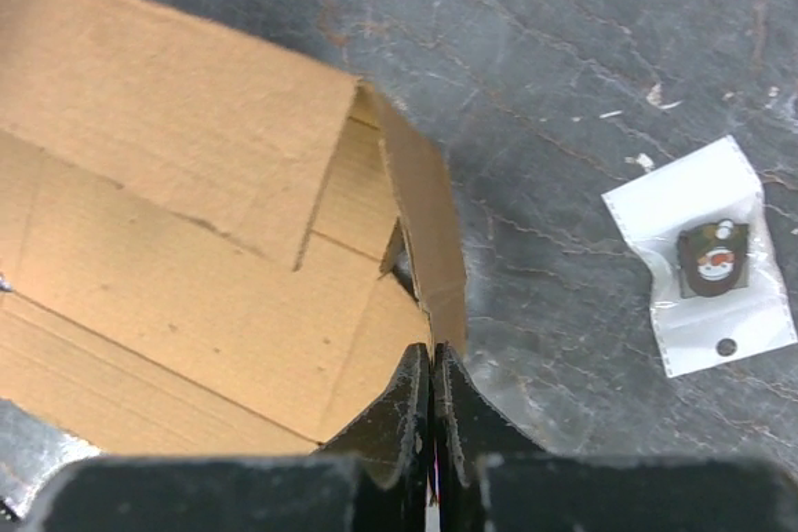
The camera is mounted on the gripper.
Input: Estimate how far from the lens the small plastic bag is. Report lengths in centimetres. Number only.
Output: 20.1
Input: Measure the small plastic bag for me, longest side. Report lengths in centimetres. Number only.
Output: 8.3
Input: What is the direct line distance between the small plastic bag at (691, 215) and the cardboard at (215, 197) in centimetres? Number only.
Output: 16.4
